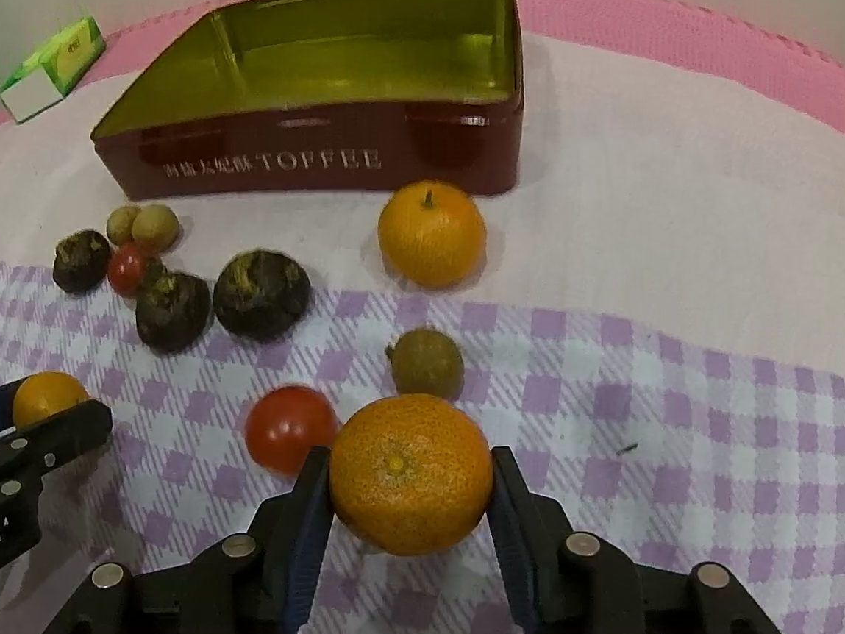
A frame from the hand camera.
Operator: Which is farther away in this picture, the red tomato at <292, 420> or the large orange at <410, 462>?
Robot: the red tomato
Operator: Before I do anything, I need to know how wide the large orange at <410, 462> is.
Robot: about 0.037 m
